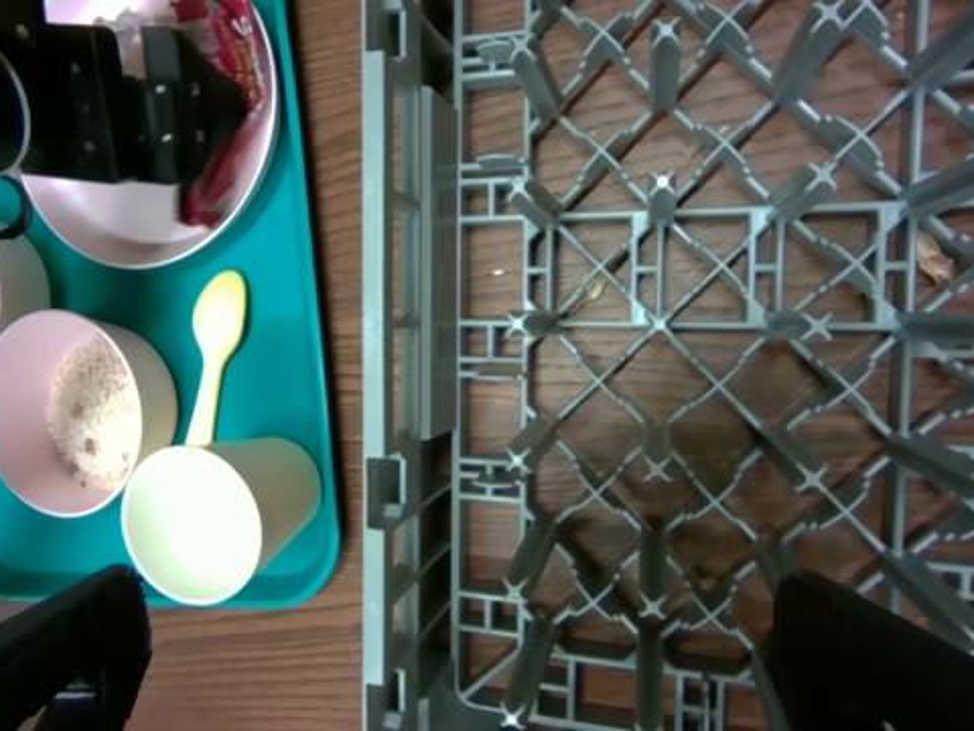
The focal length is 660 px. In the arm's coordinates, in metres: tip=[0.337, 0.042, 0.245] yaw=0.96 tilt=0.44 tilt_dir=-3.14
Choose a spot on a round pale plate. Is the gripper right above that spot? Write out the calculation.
Round pale plate: pixel (112, 222)
Spot straight below the gripper: (588, 400)
Gap right in the image: about -0.291 m
Gap up in the image: about 0.098 m
Image right, in the arm's axes = (cos(yaw), sin(yaw)) = (cos(0.96), sin(0.96)) = (0.574, 0.819)
Image up, in the arm's axes = (-sin(yaw), cos(yaw)) = (-0.819, 0.574)
Move = gap right * image right + gap up * image up = -0.291 * (0.574, 0.819) + 0.098 * (-0.819, 0.574) = (-0.247, -0.182) m
New position = tip + move = (0.337, 0.042) + (-0.247, -0.182) = (0.090, -0.140) m
Distance to move = sqrt((-0.247)^2 + (-0.182)^2) = 0.307 m
Lined up (within 0.02 m)? 0.307 >= 0.02, so no
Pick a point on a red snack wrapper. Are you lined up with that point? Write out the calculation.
Red snack wrapper: pixel (234, 31)
Spot straight below the gripper: (588, 400)
Gap right in the image: about -0.193 m
Gap up in the image: about 0.196 m
Image right, in the arm's axes = (cos(yaw), sin(yaw)) = (cos(0.96), sin(0.96)) = (0.574, 0.819)
Image up, in the arm's axes = (-sin(yaw), cos(yaw)) = (-0.819, 0.574)
Move = gap right * image right + gap up * image up = -0.193 * (0.574, 0.819) + 0.196 * (-0.819, 0.574) = (-0.271, -0.046) m
New position = tip + move = (0.337, 0.042) + (-0.271, -0.046) = (0.066, -0.004) m
Distance to move = sqrt((-0.271)^2 + (-0.046)^2) = 0.275 m
Lined up (within 0.02 m)? 0.275 >= 0.02, so no
